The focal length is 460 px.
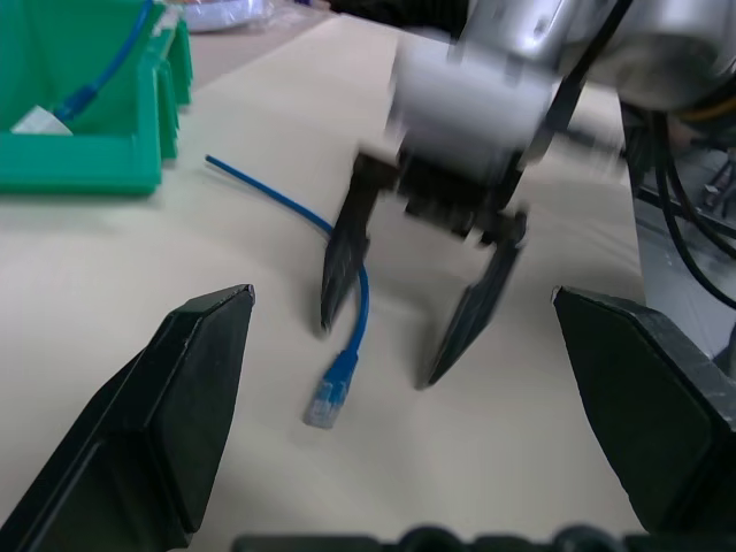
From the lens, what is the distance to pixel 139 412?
60 millimetres

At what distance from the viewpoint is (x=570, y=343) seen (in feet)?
0.320

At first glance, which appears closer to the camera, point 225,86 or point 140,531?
point 140,531

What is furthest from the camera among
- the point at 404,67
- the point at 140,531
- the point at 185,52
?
the point at 185,52

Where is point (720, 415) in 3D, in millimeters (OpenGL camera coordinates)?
(46, -18, -59)

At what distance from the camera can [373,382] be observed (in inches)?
7.97

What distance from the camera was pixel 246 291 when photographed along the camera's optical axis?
101mm

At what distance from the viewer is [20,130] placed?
0.853 ft

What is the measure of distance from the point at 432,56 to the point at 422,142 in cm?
2.5

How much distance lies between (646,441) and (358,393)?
13.7 cm

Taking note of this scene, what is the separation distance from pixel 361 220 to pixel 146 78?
0.154 metres

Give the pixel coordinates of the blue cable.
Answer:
(363, 306)

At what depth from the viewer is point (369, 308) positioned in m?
0.233

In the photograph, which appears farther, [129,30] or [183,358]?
[129,30]

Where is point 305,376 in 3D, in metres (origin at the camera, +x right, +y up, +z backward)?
(-0.027, -0.043, -0.196)

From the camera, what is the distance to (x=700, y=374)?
0.065 m

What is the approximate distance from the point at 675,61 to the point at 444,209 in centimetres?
12.0

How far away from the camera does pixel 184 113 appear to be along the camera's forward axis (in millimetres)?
352
